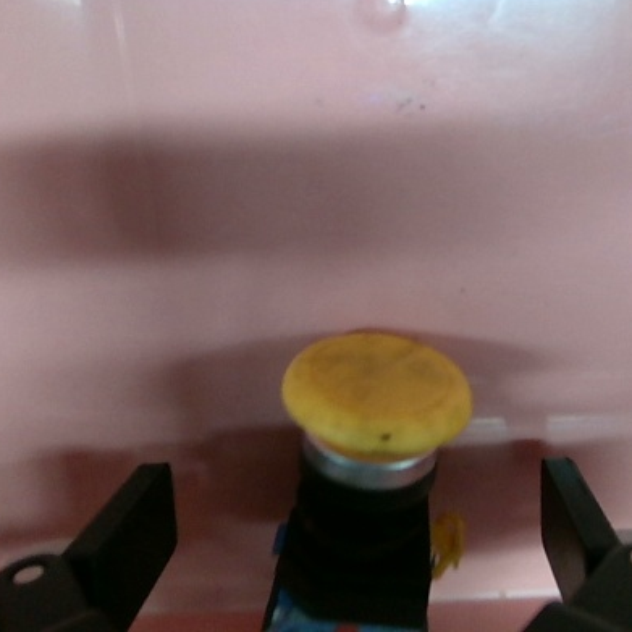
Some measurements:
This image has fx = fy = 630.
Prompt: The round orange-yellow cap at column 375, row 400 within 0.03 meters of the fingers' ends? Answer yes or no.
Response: No.

